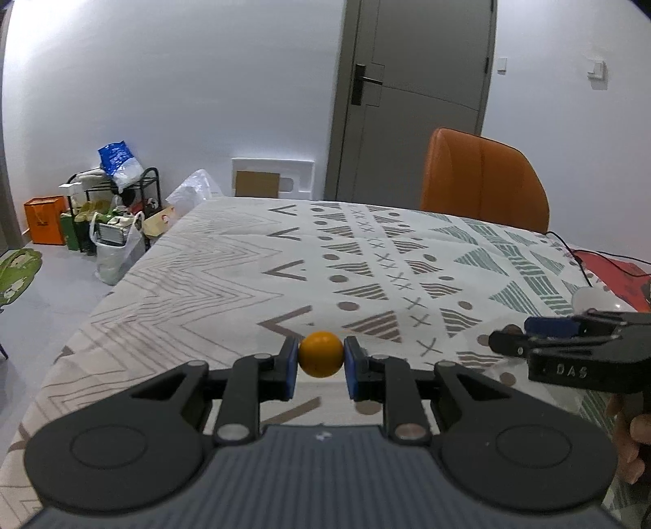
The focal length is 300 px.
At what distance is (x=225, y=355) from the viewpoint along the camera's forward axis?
7.92 inches

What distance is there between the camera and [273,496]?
0.04 m

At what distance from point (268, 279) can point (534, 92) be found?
151.0 centimetres

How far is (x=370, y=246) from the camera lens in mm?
365

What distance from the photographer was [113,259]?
4.203 feet

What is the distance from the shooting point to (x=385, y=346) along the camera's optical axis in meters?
0.23

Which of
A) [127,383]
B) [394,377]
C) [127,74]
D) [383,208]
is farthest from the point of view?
[127,74]

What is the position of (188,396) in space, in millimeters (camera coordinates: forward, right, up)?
(72, -36, -34)

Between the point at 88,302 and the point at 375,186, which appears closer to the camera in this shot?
the point at 88,302

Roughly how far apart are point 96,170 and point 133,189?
29.5 cm

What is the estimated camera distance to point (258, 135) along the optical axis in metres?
1.48

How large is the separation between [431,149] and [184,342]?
683 mm

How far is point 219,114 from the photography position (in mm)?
1399

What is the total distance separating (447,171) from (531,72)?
3.401 feet

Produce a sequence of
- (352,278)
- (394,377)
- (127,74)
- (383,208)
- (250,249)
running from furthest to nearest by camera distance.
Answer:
1. (127,74)
2. (383,208)
3. (250,249)
4. (352,278)
5. (394,377)

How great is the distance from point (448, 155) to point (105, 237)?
1.58 metres

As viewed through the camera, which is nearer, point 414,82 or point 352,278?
point 352,278

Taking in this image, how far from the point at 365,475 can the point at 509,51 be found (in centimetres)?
187.2

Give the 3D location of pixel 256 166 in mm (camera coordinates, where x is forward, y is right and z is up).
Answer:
(1533, -358, 564)

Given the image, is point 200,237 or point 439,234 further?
point 439,234

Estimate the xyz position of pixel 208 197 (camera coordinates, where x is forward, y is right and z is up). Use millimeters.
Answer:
(1417, -577, 373)

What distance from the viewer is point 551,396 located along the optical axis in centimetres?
18.3

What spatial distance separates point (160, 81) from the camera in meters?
1.25
